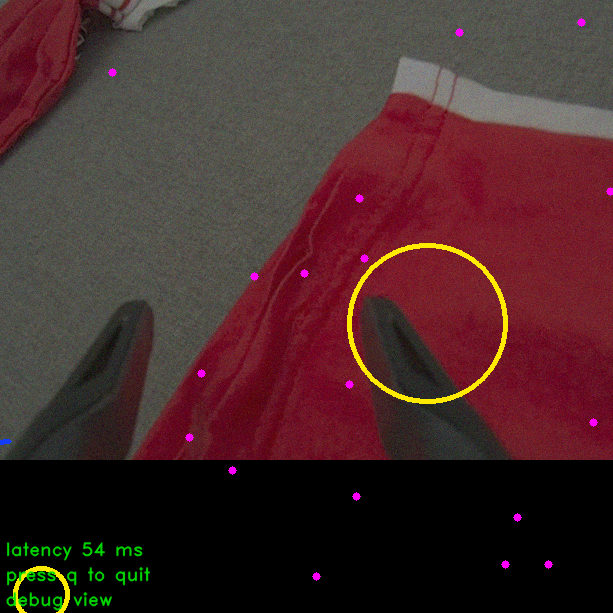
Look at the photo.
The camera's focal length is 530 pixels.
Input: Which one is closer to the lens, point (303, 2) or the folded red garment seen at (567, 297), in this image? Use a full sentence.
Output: Between point (303, 2) and the folded red garment seen at (567, 297), the one that comes first in depth is the folded red garment seen at (567, 297).
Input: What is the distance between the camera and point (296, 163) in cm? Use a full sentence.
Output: By my estimate, point (296, 163) is 23.9 centimetres from the camera.
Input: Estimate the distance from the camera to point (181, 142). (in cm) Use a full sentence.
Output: Point (181, 142) is at a depth of 27.0 centimetres.
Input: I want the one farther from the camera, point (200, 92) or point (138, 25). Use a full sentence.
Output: Between point (200, 92) and point (138, 25), the more distant from the lens is point (138, 25).
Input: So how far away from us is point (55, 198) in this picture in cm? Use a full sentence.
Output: Measured from the camera, point (55, 198) is 27.7 centimetres away.
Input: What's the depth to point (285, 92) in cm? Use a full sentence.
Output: Point (285, 92) lies at roughly 27.0 centimetres from the camera.
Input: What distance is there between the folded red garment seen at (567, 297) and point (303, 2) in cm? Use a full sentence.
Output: The direct distance between the folded red garment seen at (567, 297) and point (303, 2) works out to 22.6 centimetres.
